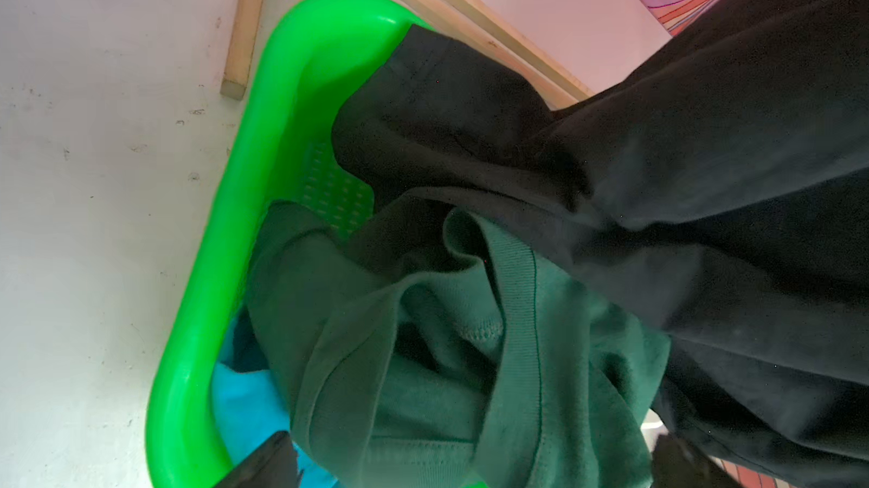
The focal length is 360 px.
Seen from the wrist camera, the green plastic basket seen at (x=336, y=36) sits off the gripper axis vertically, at 9.4 centimetres up.
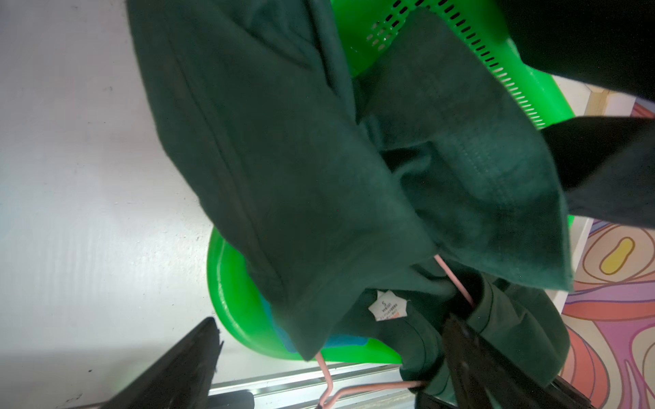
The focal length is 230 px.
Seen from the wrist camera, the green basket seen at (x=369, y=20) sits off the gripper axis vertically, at 12.7 centimetres up.
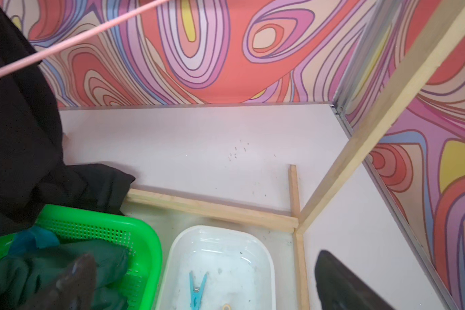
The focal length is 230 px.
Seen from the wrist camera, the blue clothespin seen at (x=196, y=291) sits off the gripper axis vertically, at 30.5 centimetres down.
